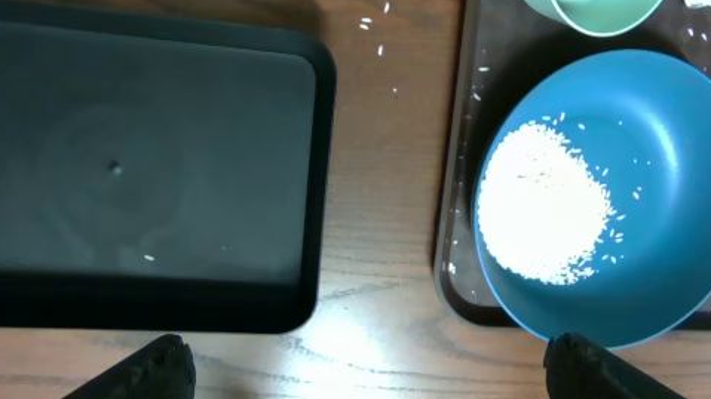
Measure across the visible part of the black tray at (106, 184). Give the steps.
Actual size: about 18.7 cm
Opposite edges: (104, 326), (111, 12)
Size in the image = sqrt((111 - 104)^2 + (326 - 12)^2) = 314 px
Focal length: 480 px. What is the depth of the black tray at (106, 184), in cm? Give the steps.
Distance = focal length * actual size / size in the image = 480 * 18.7 / 314 = 28.6 cm
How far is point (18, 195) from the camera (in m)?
0.297
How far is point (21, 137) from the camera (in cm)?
29.2
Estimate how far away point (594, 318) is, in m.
0.351
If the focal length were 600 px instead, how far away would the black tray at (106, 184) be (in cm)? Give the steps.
Distance = focal length * actual size / size in the image = 600 * 18.7 / 314 = 35.7 cm
